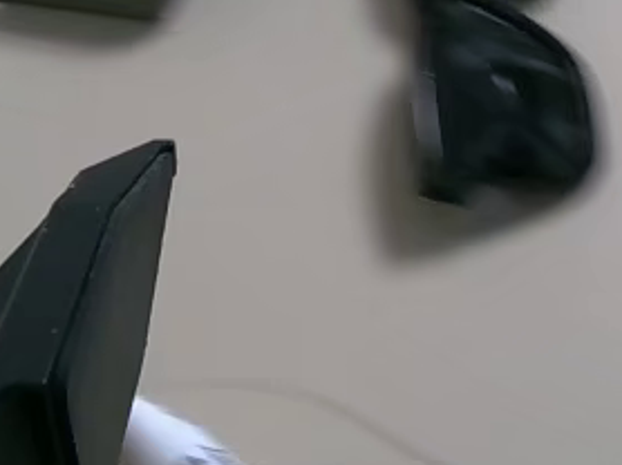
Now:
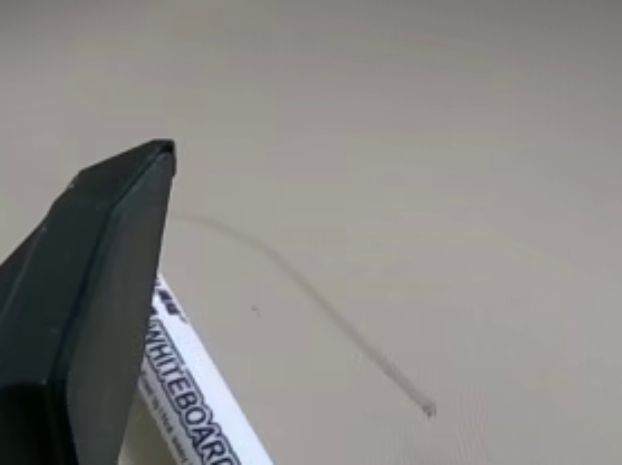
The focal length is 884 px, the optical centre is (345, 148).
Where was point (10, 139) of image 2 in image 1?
hidden
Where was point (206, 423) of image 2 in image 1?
out of view
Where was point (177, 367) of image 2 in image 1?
out of view
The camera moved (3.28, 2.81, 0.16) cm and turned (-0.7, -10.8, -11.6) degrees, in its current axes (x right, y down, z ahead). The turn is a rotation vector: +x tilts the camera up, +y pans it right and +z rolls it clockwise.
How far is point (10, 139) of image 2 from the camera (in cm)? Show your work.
Same point in image 1: hidden, so can't triangulate
Estimated depth ≈ 20.4 cm
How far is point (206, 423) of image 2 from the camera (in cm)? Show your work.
Same point in image 1: out of view, so can't triangulate
Estimated depth ≈ 14.6 cm
